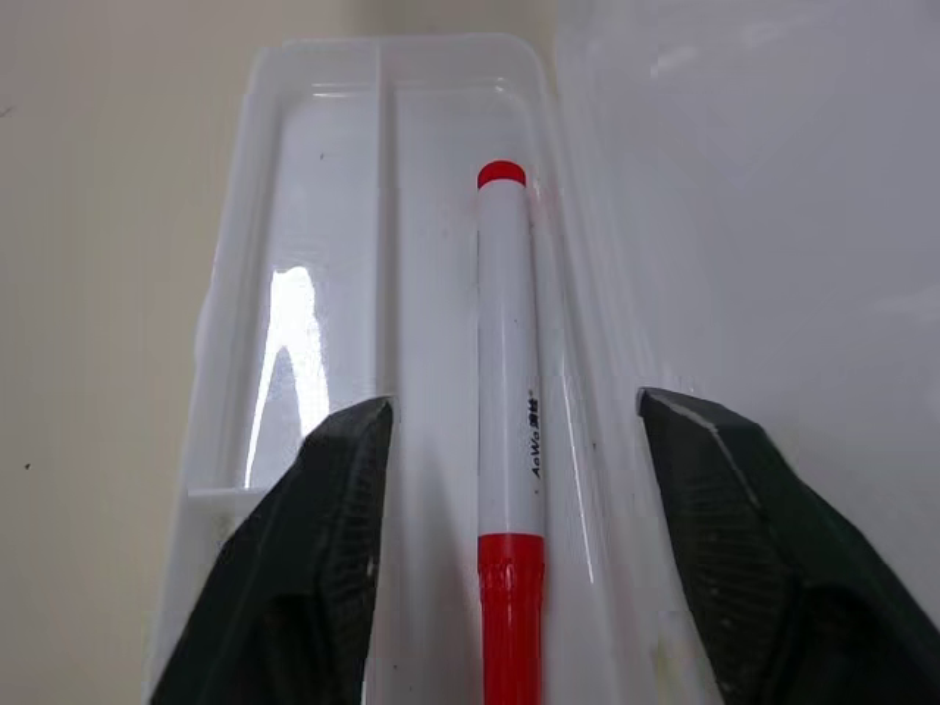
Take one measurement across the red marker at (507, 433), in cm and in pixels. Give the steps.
Actual size ≈ 1.3 cm
Edges: (481, 433), (539, 433)
Size in pixels = 539 - 481 = 58 px
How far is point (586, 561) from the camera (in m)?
0.12
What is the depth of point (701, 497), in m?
0.08
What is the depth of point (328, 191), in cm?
16.8
